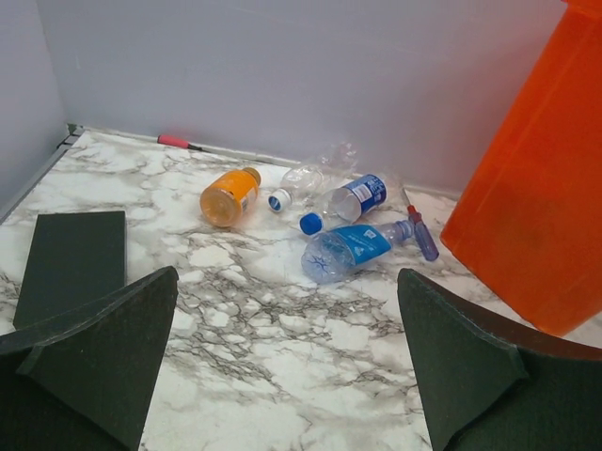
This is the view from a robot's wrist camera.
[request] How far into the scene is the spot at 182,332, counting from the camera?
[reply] 413 mm
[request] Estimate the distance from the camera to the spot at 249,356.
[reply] 410 mm
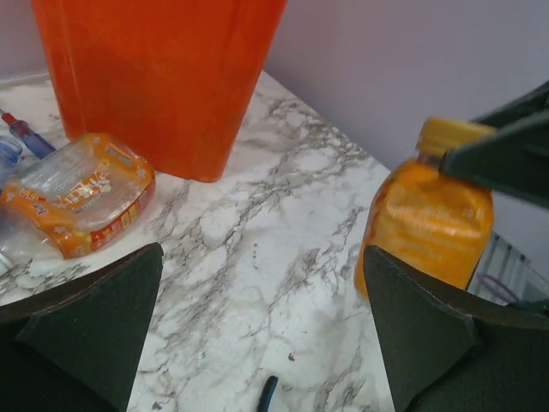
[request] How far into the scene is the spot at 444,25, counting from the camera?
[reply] 559 mm
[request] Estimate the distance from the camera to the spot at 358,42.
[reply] 654 mm
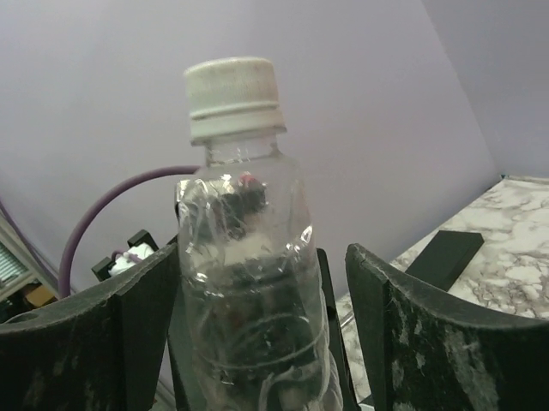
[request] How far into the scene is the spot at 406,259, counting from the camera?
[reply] 808 mm
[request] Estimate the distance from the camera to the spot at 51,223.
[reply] 694 mm
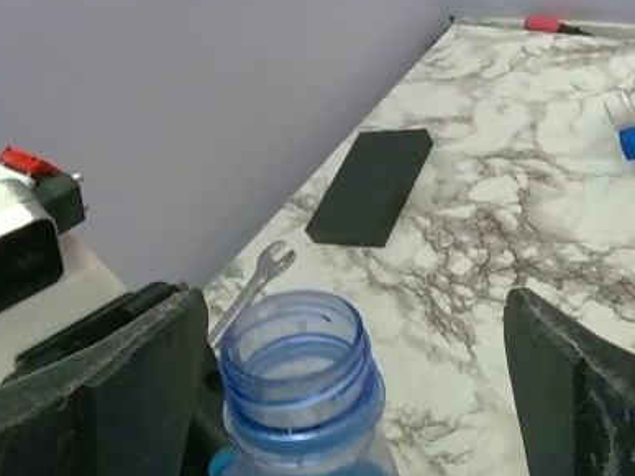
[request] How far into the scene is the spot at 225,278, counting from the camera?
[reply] 805 mm
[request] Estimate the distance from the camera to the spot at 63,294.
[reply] 252 mm
